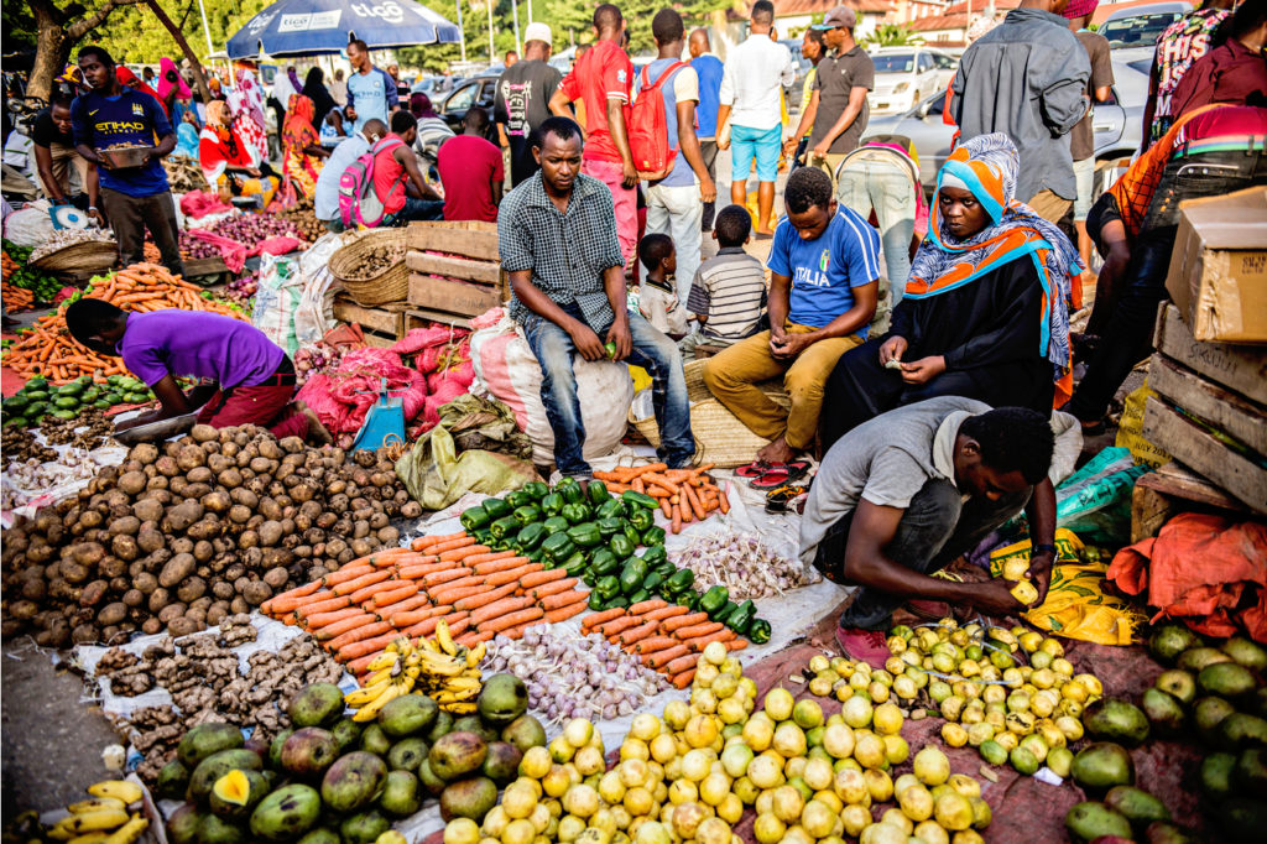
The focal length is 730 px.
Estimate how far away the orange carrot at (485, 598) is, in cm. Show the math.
Endpoints: (453, 608), (518, 587)
Real span ≈ 31.0 cm
Span in the image = √((518 − 453)² + (608 − 587)²) = 68 px
Depth = focal length × real span / span in the image = 730 × 31.0 / 68 = 332.8 cm
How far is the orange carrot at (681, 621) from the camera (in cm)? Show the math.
Endpoints: (659, 629), (707, 614)
Real span ≈ 21.8 cm
Span in the image = √((707 − 659)² + (629 − 614)²) = 50 px
Depth = focal length × real span / span in the image = 730 × 21.8 / 50 = 318.3 cm
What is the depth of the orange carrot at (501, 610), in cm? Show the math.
Endpoints: (470, 618), (532, 597)
Real span ≈ 29.6 cm
Span in the image = √((532 − 470)² + (618 − 597)²) = 65 px
Depth = focal length × real span / span in the image = 730 × 29.6 / 65 = 332.4 cm
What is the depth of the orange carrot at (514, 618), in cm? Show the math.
Endpoints: (477, 630), (543, 610)
Real span ≈ 30.7 cm
Span in the image = √((543 − 477)² + (630 − 610)²) = 69 px
Depth = focal length × real span / span in the image = 730 × 30.7 / 69 = 324.8 cm
